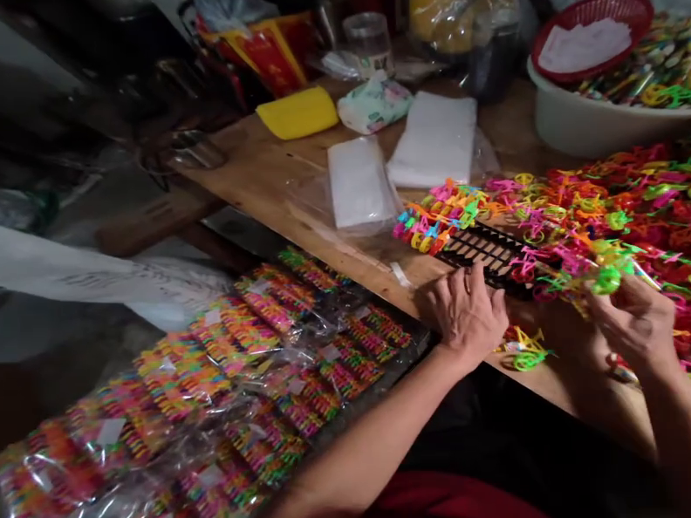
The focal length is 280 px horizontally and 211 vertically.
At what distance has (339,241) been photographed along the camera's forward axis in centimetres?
48.8

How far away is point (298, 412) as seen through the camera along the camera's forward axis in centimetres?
81.2

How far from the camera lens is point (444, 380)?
282 mm

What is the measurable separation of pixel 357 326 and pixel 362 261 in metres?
0.50

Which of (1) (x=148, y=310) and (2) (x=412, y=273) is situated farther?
(1) (x=148, y=310)

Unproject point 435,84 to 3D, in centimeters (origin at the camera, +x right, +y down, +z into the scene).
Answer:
(21.0, -54.3, 64.1)

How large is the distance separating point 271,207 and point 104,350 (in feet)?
3.87

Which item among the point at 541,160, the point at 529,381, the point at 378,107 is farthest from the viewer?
the point at 378,107

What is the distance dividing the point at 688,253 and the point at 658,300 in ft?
0.56

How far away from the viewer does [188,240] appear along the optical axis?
799 mm

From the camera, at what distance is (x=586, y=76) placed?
319 mm

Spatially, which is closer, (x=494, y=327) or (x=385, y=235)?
(x=494, y=327)

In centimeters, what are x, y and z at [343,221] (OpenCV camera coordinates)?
(0.0, -8.4, 49.9)

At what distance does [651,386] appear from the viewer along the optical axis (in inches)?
7.67

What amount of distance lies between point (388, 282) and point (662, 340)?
32.1 cm

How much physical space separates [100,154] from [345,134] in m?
1.81

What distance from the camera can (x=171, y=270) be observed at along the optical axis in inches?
29.54

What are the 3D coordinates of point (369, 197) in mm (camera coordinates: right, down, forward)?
(44, -142, 498)

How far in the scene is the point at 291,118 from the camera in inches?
24.36

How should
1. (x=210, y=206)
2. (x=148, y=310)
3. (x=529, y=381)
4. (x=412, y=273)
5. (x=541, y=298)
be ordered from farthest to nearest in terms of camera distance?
(x=148, y=310), (x=210, y=206), (x=412, y=273), (x=541, y=298), (x=529, y=381)

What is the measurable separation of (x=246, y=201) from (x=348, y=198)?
0.21 m

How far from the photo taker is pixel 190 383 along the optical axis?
771 mm

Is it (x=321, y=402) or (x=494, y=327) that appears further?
(x=321, y=402)
